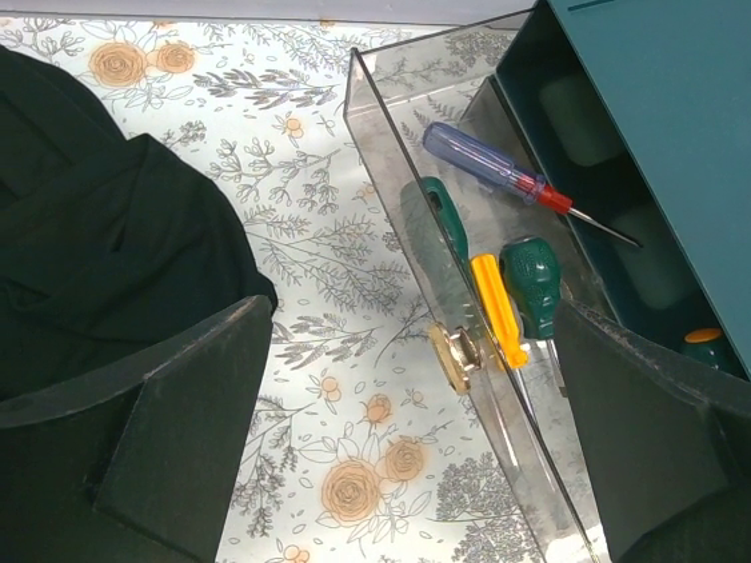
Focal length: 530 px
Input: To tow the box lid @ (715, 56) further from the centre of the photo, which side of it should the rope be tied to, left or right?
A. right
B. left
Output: A. right
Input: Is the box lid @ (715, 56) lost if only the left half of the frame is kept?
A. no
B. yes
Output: B. yes
